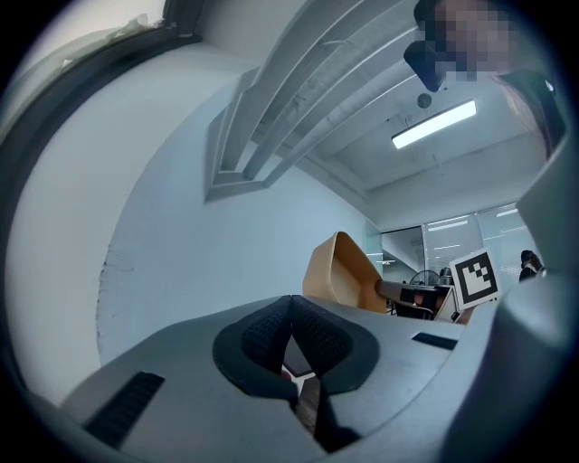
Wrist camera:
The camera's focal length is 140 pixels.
Is the container at (340,270) set back farther from the camera than pixel (339,230)?
no
What's the z-distance of pixel (367,283) from the camera, in m? Tell me briefly.
Pixel (367,283) sits 0.22 meters from the camera.
Let me know the depth of pixel (410,263). Give it in m. Use a full sentence.
From the look of it, pixel (410,263) is 4.27 meters from the camera.
